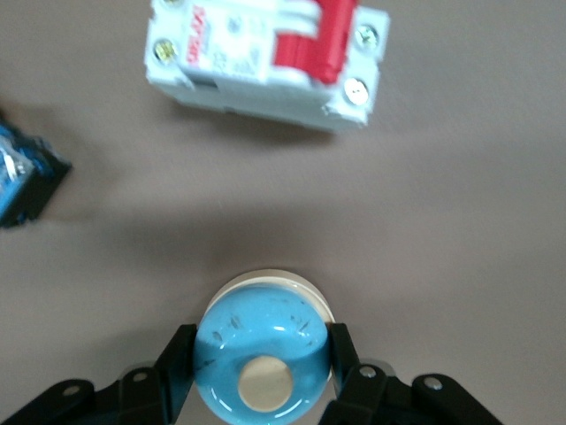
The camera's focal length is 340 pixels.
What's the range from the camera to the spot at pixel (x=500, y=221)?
16.8 centimeters
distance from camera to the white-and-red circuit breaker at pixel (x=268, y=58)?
9.0 centimeters
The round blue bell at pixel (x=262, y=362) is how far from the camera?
12.3 centimeters
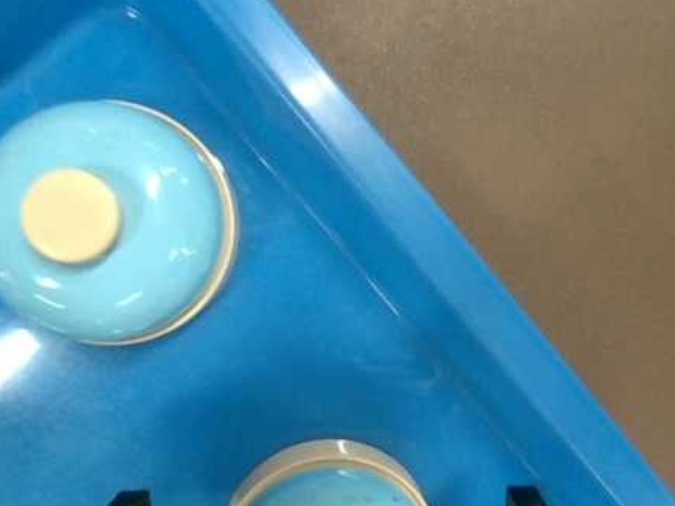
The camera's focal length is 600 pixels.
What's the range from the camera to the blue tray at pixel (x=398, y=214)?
14.5 centimeters
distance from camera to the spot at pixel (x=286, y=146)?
15.9 centimeters
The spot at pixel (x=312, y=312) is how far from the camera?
17.5 centimeters
